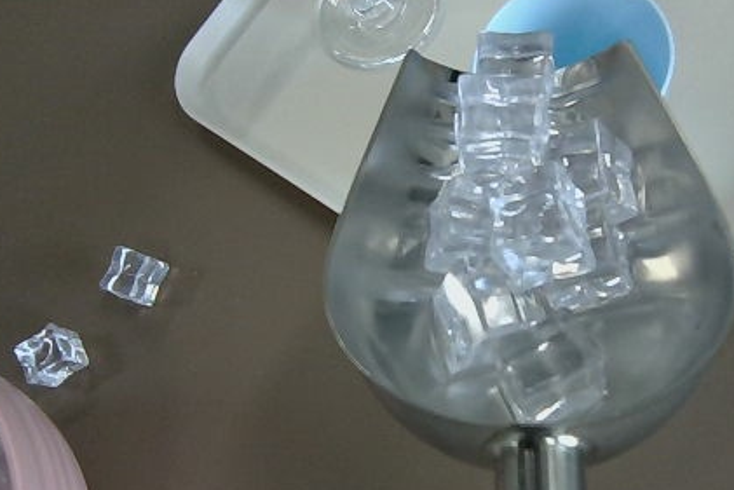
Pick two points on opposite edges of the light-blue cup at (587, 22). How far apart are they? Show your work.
Real size ≈ 6.7 cm
Opposite edges: (506, 3), (674, 43)
Size in the image = sqrt((674 - 506)^2 + (43 - 3)^2) = 173 px
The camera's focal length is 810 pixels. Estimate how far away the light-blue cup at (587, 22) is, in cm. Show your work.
Depth = focal length * real size / size in the image = 810 * 6.7 / 173 = 31.4 cm
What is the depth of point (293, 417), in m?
0.379
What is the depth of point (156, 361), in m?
0.404
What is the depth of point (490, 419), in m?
0.140
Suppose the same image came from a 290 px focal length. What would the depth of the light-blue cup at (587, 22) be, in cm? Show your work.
Depth = focal length * real size / size in the image = 290 * 6.7 / 173 = 11.2 cm
